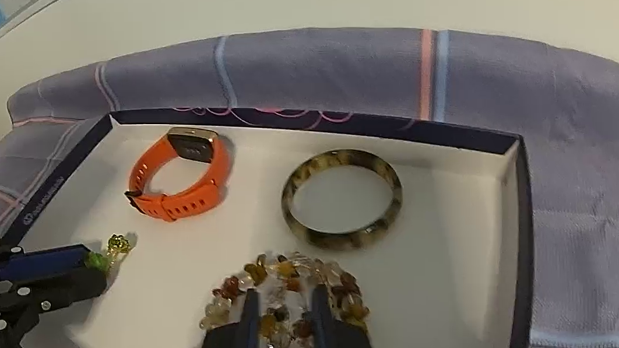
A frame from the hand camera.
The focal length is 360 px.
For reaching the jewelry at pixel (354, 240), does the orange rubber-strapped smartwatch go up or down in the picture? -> Down
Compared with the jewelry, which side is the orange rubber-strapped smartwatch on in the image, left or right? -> Left
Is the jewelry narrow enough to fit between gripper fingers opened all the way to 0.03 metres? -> No
